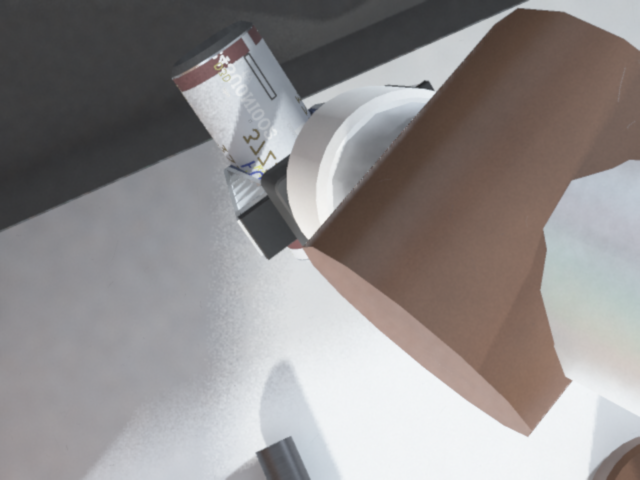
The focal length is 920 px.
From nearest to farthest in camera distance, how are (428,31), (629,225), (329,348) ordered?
(629,225)
(329,348)
(428,31)

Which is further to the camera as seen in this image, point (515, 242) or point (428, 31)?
point (428, 31)

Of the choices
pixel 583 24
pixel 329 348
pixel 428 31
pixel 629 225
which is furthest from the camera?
pixel 428 31

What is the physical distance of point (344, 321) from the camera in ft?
2.12

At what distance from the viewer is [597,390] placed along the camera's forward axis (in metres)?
0.24

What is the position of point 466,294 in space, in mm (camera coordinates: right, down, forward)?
(36, 13, 227)

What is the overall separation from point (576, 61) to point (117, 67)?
39.8 centimetres

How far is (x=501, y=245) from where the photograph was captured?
22.9cm

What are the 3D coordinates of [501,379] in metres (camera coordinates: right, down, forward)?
(0.045, 0.035, 0.229)

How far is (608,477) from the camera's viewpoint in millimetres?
595

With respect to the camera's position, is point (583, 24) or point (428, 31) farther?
point (428, 31)

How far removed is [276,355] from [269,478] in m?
0.08

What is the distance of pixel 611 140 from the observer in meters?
0.23

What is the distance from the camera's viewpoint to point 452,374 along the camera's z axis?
26.5 centimetres

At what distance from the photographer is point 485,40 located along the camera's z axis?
0.27 m

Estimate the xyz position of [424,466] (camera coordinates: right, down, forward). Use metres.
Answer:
(0.071, 0.155, 0.628)

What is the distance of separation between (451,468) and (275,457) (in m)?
0.12

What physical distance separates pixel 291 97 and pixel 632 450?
322 mm

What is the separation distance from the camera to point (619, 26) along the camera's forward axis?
0.68 m

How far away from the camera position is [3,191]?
69.7 cm

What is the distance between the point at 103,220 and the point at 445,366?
443mm

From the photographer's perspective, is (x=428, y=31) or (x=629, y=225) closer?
(x=629, y=225)

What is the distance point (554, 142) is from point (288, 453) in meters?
0.41
